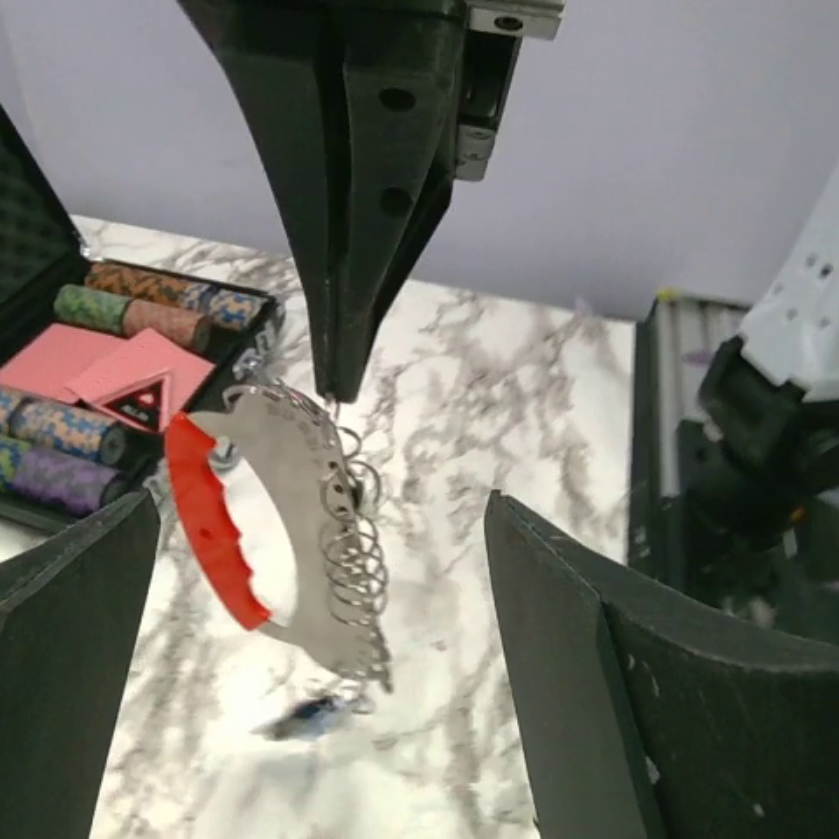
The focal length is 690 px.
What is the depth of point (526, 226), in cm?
71.1
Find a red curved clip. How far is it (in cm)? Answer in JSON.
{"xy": [198, 490], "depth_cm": 27.5}
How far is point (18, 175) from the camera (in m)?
0.624
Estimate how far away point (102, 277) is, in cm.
63.5
